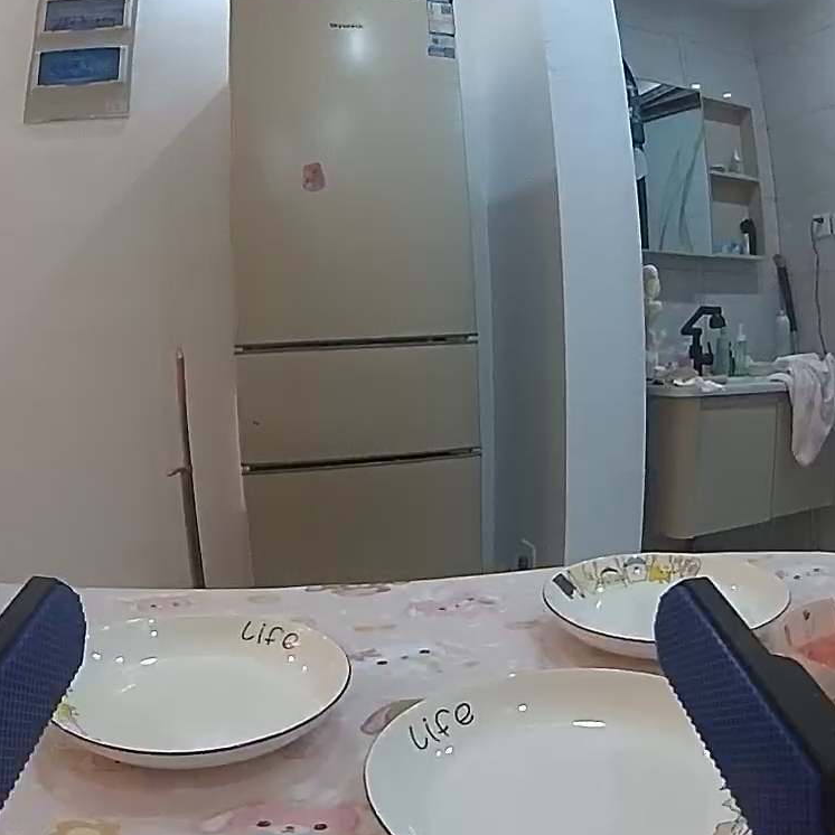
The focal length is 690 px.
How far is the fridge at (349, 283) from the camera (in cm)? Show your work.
True size ≈ 50.6 cm
Edge pixels: (235, 287), (474, 279)
Size in pixels = sqrt((474 - 235)^2 + (287 - 279)^2) = 239 px
Depth = focal length * true size / size in pixels = 690 * 50.6 / 239 = 146.1 cm
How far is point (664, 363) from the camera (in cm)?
208.0
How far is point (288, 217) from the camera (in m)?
1.382
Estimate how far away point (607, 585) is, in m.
0.567
